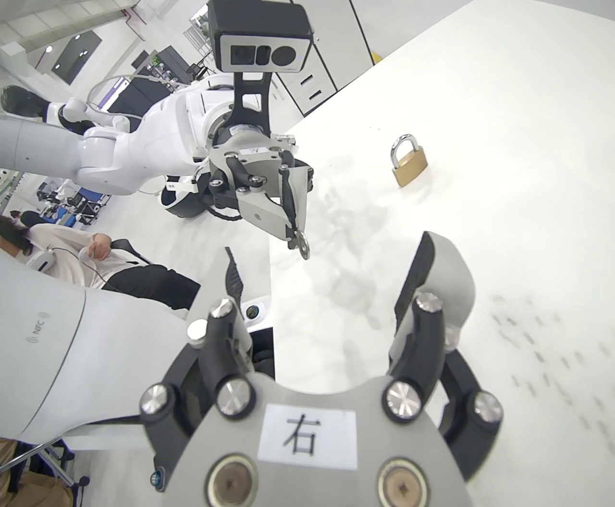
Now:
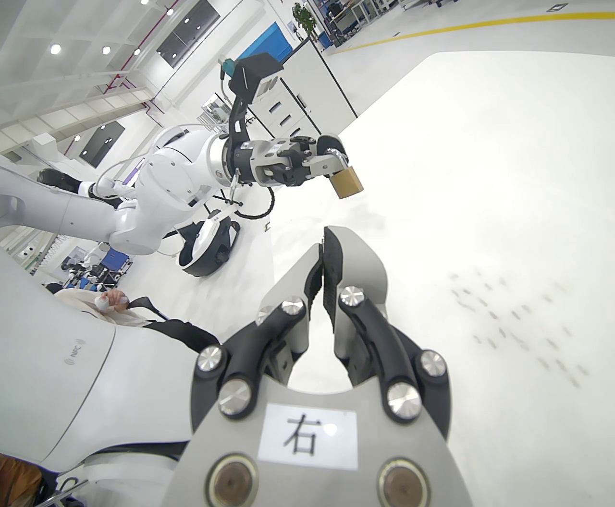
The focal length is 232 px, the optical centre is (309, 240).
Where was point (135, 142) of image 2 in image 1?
[113, 57]
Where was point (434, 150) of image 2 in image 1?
[487, 123]
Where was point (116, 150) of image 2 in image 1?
[91, 65]
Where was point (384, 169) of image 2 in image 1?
[417, 136]
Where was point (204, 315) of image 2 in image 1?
[188, 258]
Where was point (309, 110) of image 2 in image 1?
[317, 38]
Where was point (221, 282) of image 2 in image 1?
[207, 225]
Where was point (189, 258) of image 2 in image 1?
[172, 198]
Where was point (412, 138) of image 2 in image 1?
[458, 100]
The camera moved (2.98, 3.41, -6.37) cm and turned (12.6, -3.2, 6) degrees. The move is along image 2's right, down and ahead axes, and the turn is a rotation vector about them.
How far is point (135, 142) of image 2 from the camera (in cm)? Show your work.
In image 1: (113, 57)
Lens distortion: too large to triangulate
Depth ~ 525.5 cm
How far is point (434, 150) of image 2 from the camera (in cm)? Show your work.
In image 1: (487, 123)
Lens distortion: too large to triangulate
Depth ~ 35.7 cm
